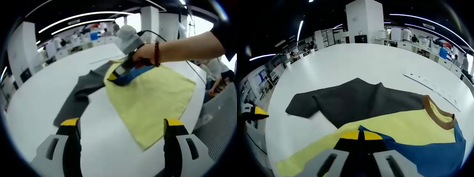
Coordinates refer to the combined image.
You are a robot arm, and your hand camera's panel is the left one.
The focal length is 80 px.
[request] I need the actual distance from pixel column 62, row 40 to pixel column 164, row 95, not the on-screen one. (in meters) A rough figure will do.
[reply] The distance from pixel column 62, row 40 to pixel column 164, row 95 is 6.37 meters.
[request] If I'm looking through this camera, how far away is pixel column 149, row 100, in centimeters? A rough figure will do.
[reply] Pixel column 149, row 100 lies at roughly 22 centimeters from the camera.
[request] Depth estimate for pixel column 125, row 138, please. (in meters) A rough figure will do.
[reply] From where the picture was taken, pixel column 125, row 138 is about 0.14 meters away.
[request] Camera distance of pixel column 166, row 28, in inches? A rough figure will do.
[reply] Along the camera's viewing axis, pixel column 166, row 28 is 117 inches out.
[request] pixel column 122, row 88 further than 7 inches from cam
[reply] Yes.
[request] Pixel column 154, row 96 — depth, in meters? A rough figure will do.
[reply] In this image, the depth of pixel column 154, row 96 is roughly 0.22 meters.
